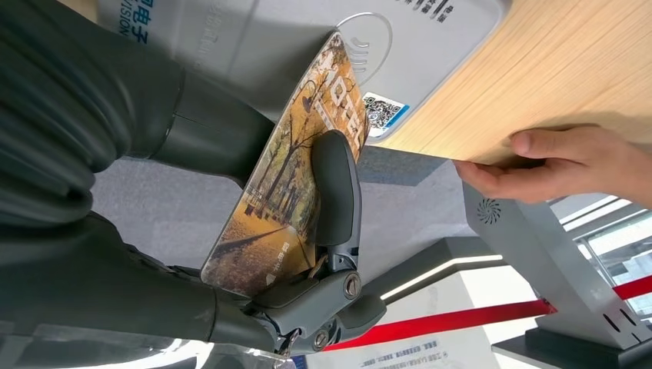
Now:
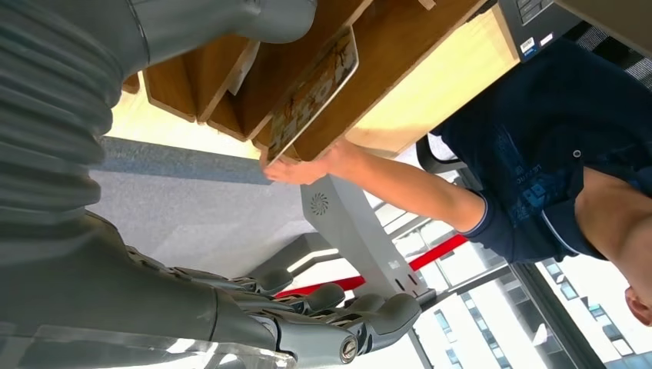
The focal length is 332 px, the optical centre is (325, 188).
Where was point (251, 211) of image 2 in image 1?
[393, 213]
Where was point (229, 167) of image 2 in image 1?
[376, 167]
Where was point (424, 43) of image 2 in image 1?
out of view
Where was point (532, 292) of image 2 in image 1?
out of view
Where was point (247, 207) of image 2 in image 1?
[389, 208]
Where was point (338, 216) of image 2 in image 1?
[515, 226]
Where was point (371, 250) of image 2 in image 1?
[565, 272]
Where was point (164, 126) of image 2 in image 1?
[437, 128]
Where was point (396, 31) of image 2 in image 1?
out of view
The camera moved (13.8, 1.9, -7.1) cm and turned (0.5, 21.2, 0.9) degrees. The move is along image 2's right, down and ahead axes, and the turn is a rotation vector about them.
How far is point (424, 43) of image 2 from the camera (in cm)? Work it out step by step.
In image 1: out of view, so can't triangulate
Depth by eye: about 13.5 cm
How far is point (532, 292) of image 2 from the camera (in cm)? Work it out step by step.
In image 1: out of view, so can't triangulate
Depth by eye: about 281.9 cm
